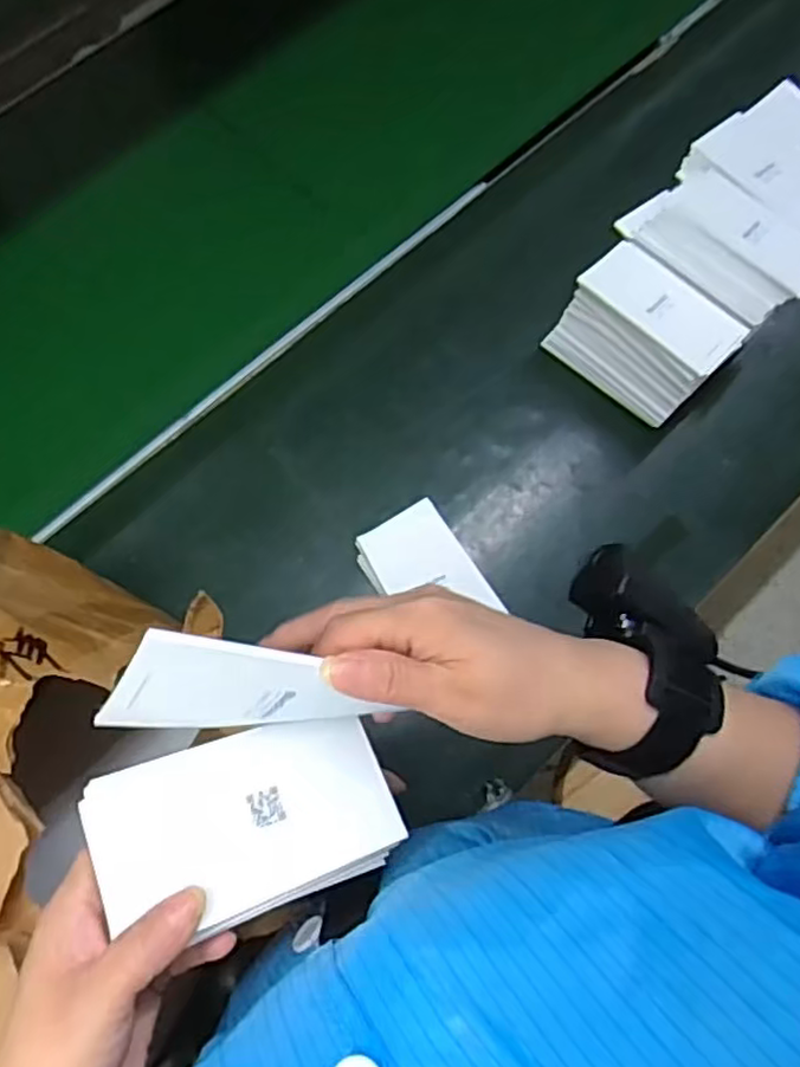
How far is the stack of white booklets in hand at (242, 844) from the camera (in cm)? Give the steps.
Opposite edges: (95, 879), (387, 784)
Actual size: about 13.0 cm
Size in the image = sqrt((387 - 95)^2 + (879 - 784)^2) = 307 px
Focal length: about 760 px
Depth = focal length * actual size / size in the image = 760 * 13.0 / 307 = 32.2 cm
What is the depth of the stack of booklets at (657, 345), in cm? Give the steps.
Opposite edges: (577, 278), (709, 377)
Actual size: about 13.4 cm
Size in the image = sqrt((709 - 577)^2 + (377 - 278)^2) = 165 px
Depth = focal length * actual size / size in the image = 760 * 13.4 / 165 = 61.7 cm
